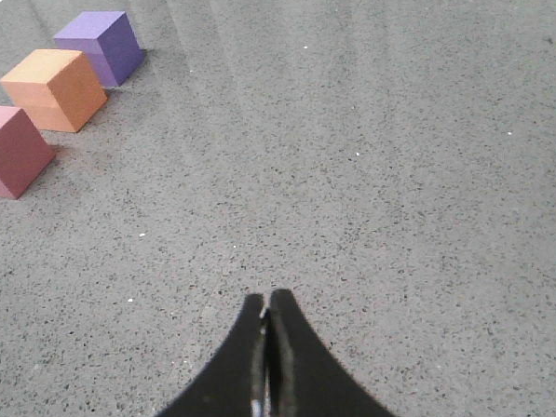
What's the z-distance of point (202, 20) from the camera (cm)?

~60.6cm

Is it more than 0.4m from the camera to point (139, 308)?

No

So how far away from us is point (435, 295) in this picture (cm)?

~29.0cm

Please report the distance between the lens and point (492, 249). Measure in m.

~0.306m

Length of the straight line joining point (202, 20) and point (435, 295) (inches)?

~18.9in

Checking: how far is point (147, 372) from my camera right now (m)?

~0.284m

